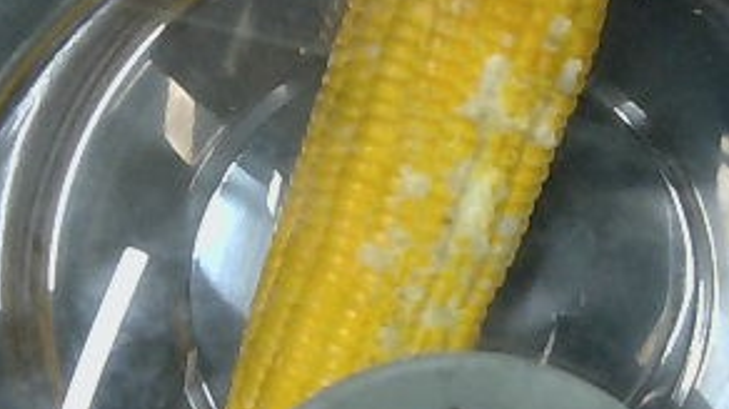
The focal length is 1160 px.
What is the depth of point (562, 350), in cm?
29.5
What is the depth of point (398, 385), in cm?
15.4
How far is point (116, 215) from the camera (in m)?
0.267
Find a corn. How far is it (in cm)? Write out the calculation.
Location: (475, 8)
Edge pixels: (293, 183), (513, 257)
Apparent size = √((513 - 293)² + (257 - 183)²) = 232 px
Actual size ≈ 4.8 cm
Distance = focal length × actual size / apparent size = 1160 × 4.8 / 232 = 24.0 cm
